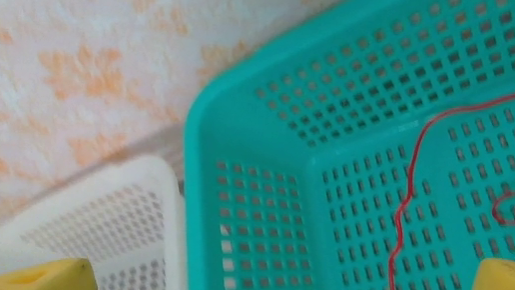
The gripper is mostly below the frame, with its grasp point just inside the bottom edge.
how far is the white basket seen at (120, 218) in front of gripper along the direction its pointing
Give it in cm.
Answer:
19.9
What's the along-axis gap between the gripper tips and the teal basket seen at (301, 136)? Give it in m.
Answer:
0.197
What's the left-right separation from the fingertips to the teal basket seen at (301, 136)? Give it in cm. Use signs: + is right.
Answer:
1.4
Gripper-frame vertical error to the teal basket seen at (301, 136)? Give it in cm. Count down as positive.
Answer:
6.1
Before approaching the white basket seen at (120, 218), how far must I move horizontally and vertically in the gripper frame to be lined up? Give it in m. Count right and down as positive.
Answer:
[-0.140, 0.142]
